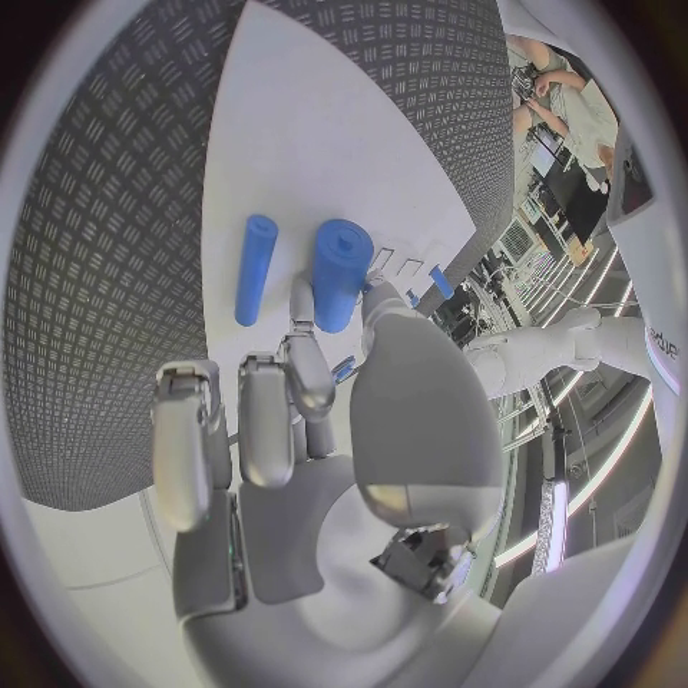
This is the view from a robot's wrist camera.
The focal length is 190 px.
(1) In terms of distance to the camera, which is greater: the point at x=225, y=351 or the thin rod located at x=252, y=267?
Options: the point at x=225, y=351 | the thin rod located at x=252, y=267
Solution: the point at x=225, y=351
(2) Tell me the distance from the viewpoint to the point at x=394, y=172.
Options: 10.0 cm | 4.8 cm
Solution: 10.0 cm
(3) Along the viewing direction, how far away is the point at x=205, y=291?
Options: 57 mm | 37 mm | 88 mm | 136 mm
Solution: 88 mm
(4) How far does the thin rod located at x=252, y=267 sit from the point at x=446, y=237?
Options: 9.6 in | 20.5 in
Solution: 9.6 in
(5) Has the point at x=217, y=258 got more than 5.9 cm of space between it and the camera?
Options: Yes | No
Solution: Yes
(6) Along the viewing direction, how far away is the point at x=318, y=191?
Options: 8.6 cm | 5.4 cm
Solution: 8.6 cm
